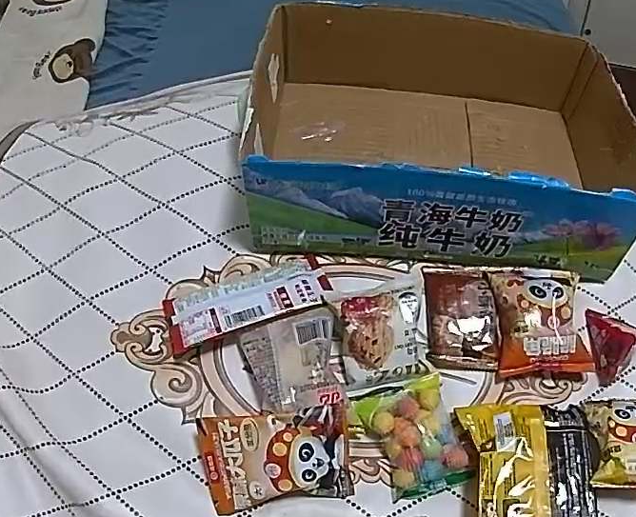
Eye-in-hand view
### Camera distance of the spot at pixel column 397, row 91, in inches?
24.8

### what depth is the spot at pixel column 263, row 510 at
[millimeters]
371

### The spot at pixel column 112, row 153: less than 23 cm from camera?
No.

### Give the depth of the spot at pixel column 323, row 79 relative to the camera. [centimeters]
63.2

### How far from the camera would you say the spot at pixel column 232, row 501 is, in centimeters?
37.2

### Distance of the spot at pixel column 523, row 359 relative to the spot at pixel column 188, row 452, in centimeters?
25.5

